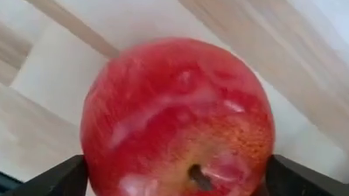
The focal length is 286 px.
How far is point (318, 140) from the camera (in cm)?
17.4
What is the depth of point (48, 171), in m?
0.088
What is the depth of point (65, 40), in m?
0.141
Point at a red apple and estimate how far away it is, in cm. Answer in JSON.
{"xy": [178, 135], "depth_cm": 8.9}
